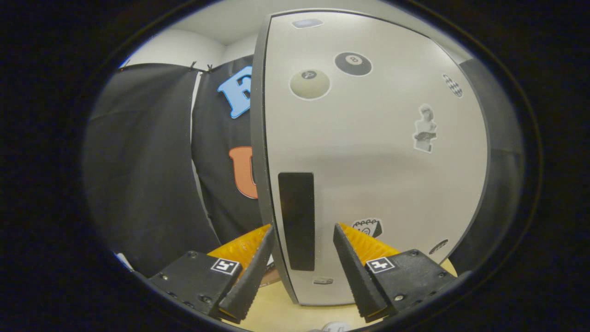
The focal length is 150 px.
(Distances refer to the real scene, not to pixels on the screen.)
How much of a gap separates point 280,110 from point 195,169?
0.882 meters

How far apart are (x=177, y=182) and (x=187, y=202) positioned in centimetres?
15.1

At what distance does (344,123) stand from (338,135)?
0.016 metres

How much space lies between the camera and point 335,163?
6.04 inches

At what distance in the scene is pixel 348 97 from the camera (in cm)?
13.7

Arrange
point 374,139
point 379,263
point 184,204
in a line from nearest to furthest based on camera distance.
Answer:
point 379,263, point 374,139, point 184,204

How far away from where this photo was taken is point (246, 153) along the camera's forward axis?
756mm

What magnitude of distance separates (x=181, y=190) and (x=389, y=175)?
916 millimetres

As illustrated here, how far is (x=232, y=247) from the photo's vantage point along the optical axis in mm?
88

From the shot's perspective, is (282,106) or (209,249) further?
(209,249)

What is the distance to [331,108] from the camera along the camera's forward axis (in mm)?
144

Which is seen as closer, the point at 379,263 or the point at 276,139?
the point at 379,263

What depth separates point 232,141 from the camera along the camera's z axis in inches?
29.95

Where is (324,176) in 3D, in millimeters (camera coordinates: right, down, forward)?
(27, 11, 158)

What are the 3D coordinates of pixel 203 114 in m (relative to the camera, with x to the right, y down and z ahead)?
(-0.615, -0.391, 0.746)

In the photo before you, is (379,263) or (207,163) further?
(207,163)

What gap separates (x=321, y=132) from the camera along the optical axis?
0.151 meters

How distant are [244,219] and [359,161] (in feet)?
2.677

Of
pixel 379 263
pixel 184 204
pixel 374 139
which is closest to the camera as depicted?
pixel 379 263

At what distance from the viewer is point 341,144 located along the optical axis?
0.486 ft

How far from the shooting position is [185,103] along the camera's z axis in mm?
601

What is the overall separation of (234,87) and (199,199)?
0.820 metres

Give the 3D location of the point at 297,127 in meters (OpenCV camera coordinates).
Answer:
(-0.001, -0.049, 0.157)
